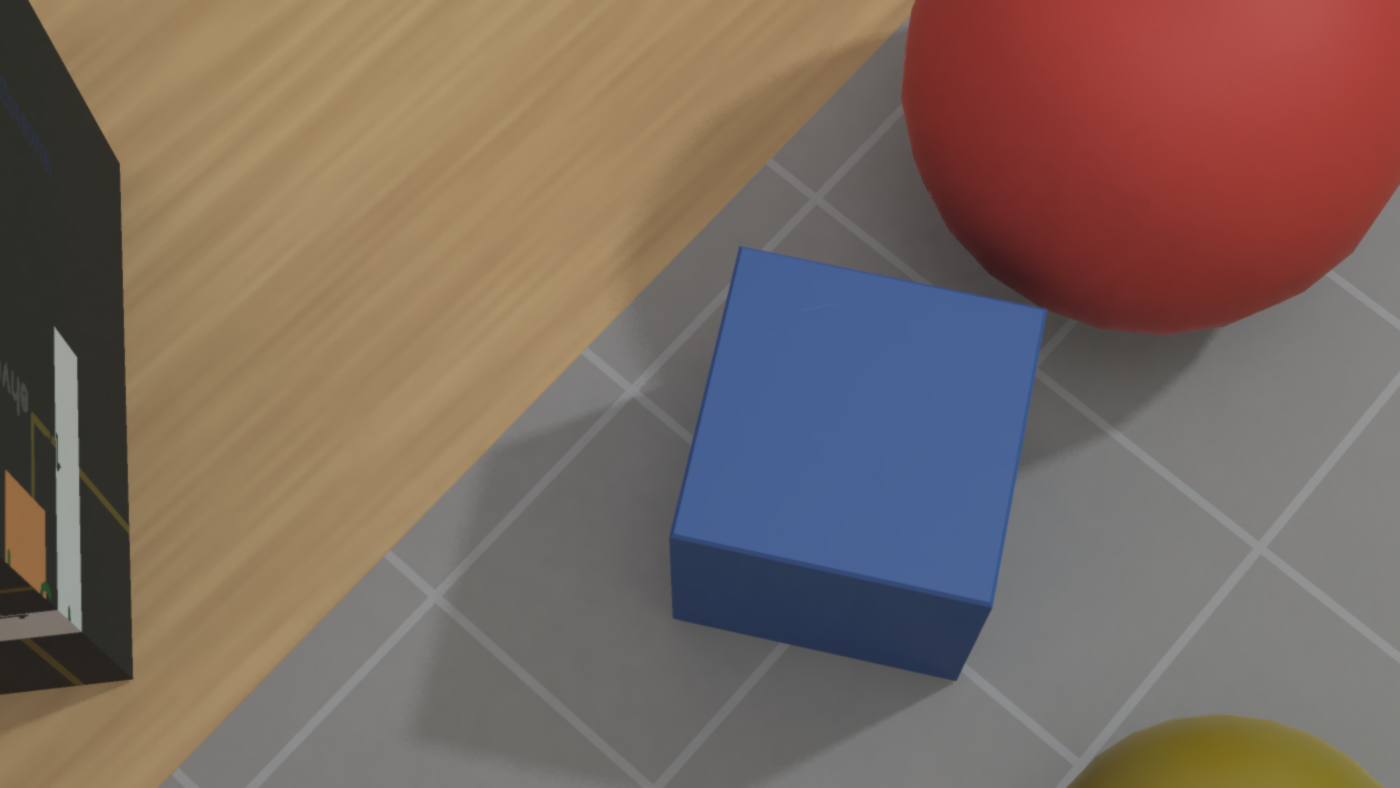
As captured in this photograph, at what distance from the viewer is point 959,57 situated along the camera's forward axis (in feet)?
1.043

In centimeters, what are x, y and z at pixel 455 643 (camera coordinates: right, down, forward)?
(-3.9, 4.0, 34.5)

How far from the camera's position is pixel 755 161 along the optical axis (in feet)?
1.234

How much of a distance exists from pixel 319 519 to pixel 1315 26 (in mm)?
173

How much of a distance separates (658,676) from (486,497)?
0.041 m

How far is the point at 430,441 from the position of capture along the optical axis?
1.174 feet

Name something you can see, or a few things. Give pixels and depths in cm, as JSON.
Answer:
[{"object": "block", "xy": [854, 463], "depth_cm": 30.7}]

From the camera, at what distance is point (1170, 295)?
0.319 meters

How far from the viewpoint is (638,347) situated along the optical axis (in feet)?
1.190

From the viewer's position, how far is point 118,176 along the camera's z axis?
0.373 m

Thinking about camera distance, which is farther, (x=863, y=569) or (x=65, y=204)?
(x=65, y=204)

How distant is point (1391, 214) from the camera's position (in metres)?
0.371

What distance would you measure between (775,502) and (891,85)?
0.347 ft

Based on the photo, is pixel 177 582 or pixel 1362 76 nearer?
pixel 1362 76

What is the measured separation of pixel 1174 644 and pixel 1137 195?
80 millimetres

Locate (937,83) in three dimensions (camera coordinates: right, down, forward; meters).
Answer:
(0.036, -0.047, 0.322)

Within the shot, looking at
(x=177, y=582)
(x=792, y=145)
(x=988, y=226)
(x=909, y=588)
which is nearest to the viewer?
(x=909, y=588)

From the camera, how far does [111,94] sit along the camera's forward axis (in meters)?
0.381
